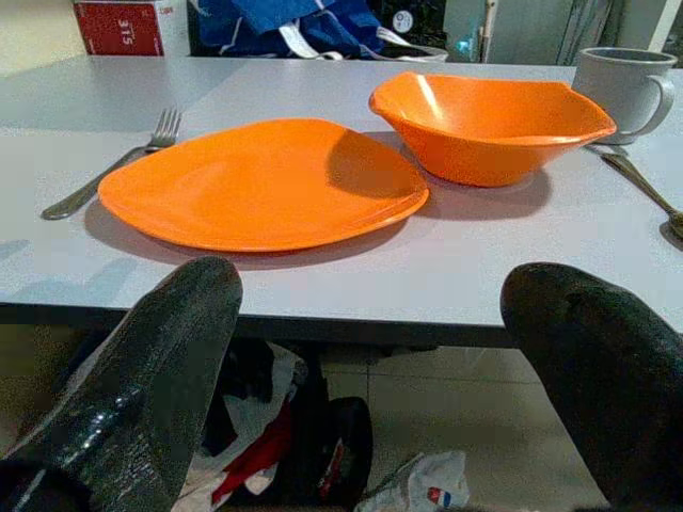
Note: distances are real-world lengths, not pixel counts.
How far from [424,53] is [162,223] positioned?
78.2cm

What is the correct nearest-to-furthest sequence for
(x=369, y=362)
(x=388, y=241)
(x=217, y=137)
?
1. (x=388, y=241)
2. (x=217, y=137)
3. (x=369, y=362)

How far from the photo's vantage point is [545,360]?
8.6cm

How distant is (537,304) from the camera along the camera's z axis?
0.087 metres

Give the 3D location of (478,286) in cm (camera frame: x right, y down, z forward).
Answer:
(7.3, 1.9, 23.1)

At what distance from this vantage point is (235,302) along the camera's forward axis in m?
0.098

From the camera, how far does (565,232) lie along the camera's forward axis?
0.282 meters

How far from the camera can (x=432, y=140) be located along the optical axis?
0.959ft

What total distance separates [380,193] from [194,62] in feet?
1.986

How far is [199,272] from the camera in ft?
0.280

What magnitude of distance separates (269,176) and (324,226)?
0.091 meters

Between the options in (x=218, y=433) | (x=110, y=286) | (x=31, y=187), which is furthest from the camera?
(x=218, y=433)

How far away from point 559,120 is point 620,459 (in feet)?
1.181

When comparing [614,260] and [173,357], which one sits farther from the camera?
[614,260]

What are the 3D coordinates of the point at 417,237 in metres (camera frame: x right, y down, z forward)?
(0.048, -0.009, 0.272)

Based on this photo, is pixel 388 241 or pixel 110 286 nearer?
pixel 110 286

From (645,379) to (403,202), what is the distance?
0.227 meters

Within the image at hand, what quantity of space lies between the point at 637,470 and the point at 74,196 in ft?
1.122

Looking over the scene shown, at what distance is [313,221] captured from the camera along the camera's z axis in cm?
28.1

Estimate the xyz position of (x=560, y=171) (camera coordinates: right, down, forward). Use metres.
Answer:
(0.186, -0.068, 0.367)

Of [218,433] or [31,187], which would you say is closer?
[31,187]

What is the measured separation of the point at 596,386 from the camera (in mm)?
72

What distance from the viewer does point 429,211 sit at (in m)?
0.300
